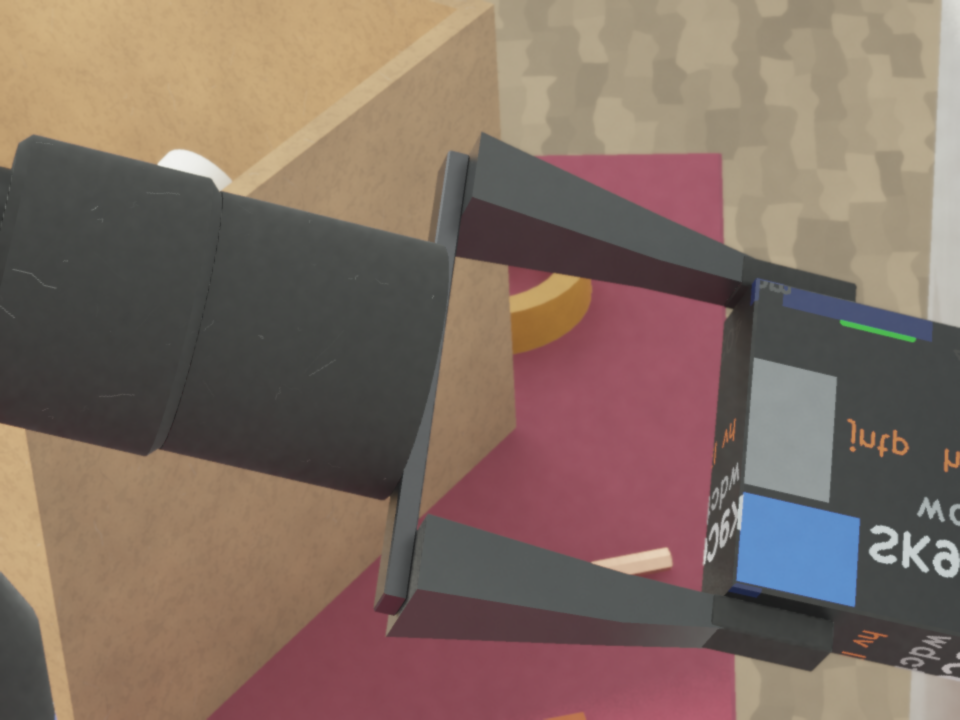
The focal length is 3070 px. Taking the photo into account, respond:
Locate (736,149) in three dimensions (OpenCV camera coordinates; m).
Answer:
(0.251, -0.206, 3.004)

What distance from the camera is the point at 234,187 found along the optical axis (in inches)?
45.97

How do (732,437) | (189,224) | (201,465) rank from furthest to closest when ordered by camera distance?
(201,465)
(732,437)
(189,224)

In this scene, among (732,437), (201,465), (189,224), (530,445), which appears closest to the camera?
(189,224)

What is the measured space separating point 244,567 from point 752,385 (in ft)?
1.590

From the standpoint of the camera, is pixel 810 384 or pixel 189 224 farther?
pixel 810 384

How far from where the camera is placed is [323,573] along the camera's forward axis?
129.6 cm

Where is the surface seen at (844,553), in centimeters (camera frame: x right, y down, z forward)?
(9.2, 4.9, 77.8)

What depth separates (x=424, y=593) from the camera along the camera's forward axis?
74.2 centimetres

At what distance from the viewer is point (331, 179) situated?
3.966 ft

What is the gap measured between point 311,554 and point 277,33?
0.231 m

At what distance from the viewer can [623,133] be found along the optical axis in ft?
9.966

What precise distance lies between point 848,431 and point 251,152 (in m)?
0.639

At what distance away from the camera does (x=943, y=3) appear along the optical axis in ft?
5.016

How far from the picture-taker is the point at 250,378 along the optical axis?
74.4 centimetres

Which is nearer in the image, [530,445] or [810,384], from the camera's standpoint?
[810,384]

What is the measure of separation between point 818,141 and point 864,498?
224.8cm

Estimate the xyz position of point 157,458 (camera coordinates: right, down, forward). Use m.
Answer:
(-0.122, 0.037, 1.166)

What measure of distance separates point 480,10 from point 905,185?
171.8 centimetres

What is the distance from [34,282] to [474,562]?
0.126 metres

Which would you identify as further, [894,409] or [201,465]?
[201,465]

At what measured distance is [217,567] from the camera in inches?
48.22

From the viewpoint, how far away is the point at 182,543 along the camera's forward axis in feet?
3.931
